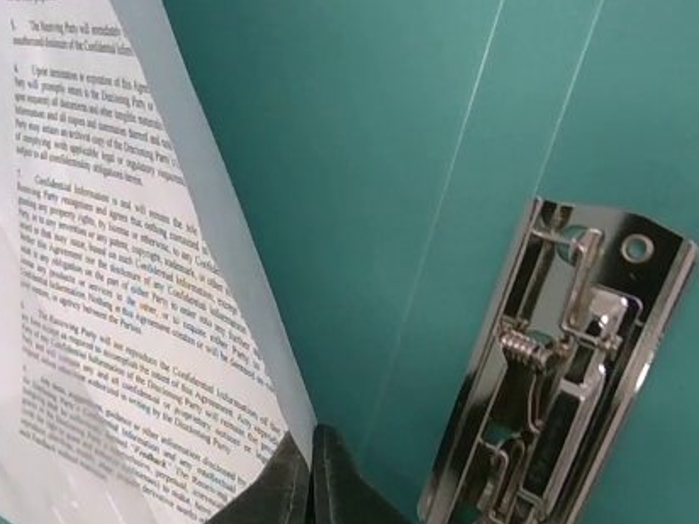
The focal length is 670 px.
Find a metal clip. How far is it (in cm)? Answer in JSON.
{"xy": [596, 277], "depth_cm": 13.8}
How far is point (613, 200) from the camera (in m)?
0.136
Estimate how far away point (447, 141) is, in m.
0.153
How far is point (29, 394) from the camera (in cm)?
25.5
